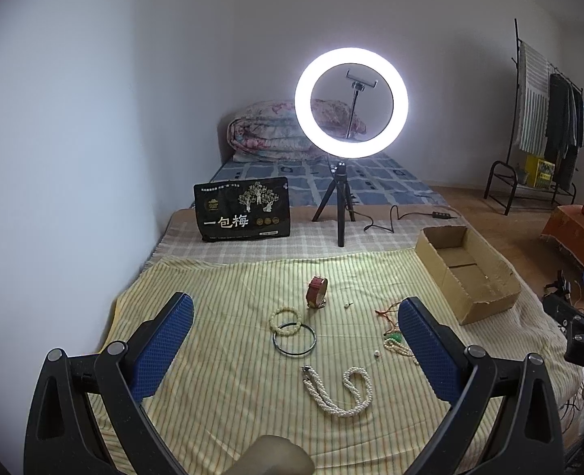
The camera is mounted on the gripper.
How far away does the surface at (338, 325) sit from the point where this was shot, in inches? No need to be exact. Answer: It's roughly 16 in from the lens.
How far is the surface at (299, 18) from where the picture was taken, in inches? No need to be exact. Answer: The camera is 48 in from the surface at (299, 18).
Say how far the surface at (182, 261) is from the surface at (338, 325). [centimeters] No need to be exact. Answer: About 37 cm, straight-line.
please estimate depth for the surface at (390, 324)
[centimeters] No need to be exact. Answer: I'd estimate 39 cm.
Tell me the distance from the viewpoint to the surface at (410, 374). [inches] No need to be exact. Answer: Looks like 12 in.
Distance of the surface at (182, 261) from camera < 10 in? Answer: No
